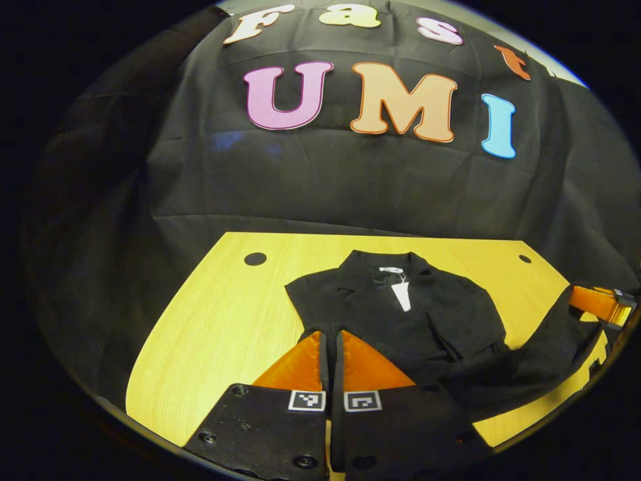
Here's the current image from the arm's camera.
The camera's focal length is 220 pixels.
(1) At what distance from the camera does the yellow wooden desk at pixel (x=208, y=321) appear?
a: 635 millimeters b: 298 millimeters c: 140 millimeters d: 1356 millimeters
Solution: b
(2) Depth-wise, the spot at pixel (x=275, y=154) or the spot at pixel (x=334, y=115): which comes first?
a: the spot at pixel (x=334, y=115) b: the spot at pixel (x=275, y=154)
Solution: a
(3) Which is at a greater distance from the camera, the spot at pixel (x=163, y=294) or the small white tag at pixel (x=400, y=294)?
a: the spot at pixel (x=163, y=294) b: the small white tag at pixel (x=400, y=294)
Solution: a
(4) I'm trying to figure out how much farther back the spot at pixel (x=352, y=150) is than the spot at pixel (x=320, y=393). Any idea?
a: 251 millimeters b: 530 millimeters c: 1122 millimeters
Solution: b
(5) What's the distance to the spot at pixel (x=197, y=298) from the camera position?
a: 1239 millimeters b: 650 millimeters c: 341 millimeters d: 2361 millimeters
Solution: c
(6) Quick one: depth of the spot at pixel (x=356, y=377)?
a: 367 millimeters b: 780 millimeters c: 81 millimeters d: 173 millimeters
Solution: c
